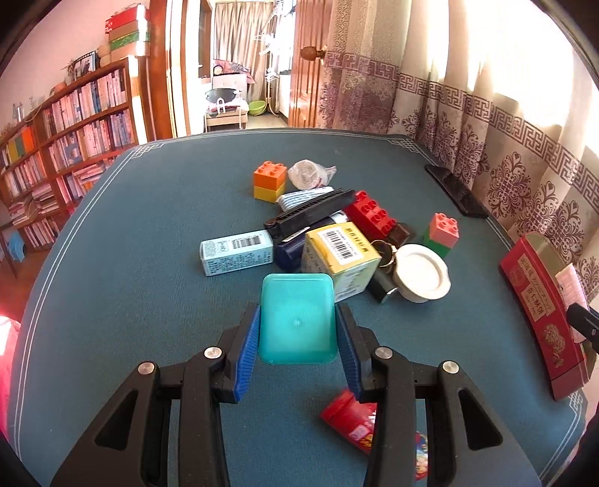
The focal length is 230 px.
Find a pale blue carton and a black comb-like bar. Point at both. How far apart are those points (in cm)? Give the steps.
Pale blue carton: at (238, 252), depth ~ 19.7 cm
Black comb-like bar: at (311, 214), depth ~ 22.0 cm
Difference across the image ~ 7.5 cm
Depth difference = 22.0 - 19.7 = 2.3 cm
Total distance = sqrt(difference across the image**2 + depth difference**2) = sqrt(7.5**2 + 2.3**2) = 7.8 cm
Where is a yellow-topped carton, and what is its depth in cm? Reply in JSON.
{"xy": [339, 259], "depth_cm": 16.3}
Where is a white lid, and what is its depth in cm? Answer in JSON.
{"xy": [421, 272], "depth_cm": 20.2}
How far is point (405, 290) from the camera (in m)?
0.20
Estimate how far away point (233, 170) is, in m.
0.34
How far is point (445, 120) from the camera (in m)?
0.39
